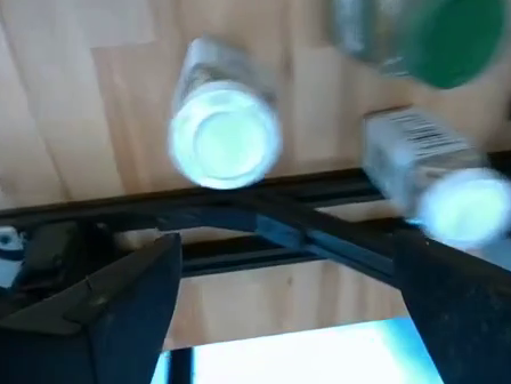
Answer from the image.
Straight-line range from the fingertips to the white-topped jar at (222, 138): 57 millimetres.
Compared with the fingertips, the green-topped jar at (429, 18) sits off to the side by 64 millimetres right.
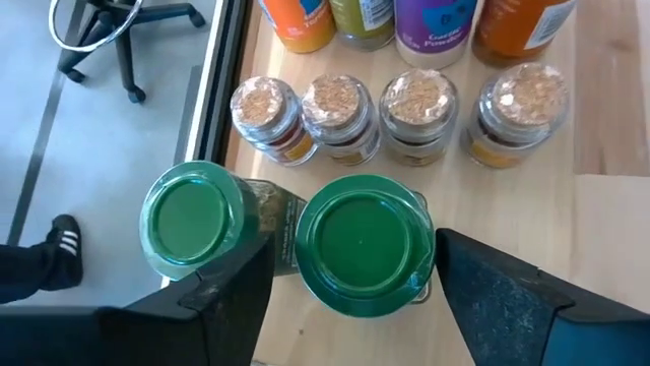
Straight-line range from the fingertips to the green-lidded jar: 10 millimetres.
